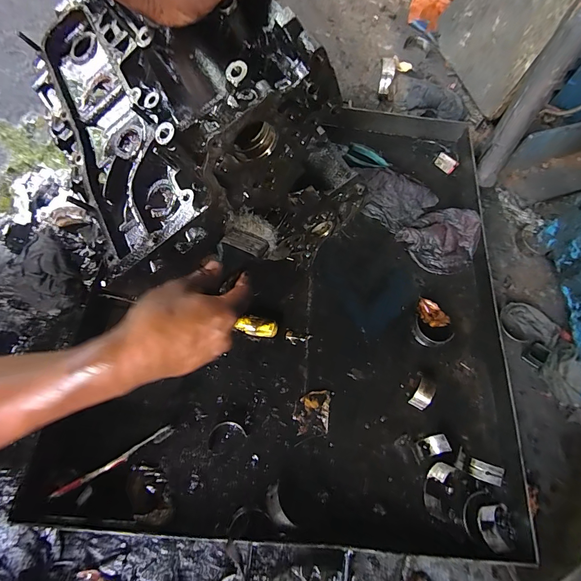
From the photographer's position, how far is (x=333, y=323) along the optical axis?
2.006 ft

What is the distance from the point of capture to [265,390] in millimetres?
557

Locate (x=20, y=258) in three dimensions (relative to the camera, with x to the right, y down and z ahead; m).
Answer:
(-0.486, -0.058, 0.623)

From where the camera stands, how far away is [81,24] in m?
0.525

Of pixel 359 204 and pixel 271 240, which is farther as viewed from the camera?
pixel 359 204

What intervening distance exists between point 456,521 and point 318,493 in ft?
0.663

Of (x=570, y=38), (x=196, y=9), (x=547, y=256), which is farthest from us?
(x=547, y=256)

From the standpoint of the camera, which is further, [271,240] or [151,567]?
[151,567]

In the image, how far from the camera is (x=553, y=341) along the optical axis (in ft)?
2.066

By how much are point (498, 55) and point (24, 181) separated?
1.050 metres

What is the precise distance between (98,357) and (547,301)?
2.536ft

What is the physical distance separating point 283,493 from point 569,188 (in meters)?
0.877

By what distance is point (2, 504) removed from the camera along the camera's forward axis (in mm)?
477

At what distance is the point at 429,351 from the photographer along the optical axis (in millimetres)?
609

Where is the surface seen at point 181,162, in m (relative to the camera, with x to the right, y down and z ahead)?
(-0.102, -0.119, 0.323)

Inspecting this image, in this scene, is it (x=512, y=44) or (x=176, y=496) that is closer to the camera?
(x=176, y=496)

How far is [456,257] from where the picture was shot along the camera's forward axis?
68.2 cm

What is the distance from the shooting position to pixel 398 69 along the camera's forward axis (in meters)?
0.924

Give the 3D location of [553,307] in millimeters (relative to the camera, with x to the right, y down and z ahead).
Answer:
(510, 34, 672)

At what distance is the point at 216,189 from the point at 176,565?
0.491 m

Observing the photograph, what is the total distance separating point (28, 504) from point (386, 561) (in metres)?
0.499

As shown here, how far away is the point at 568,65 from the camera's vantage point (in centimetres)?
57.8

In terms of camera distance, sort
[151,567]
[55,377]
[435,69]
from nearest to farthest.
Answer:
[55,377] → [151,567] → [435,69]
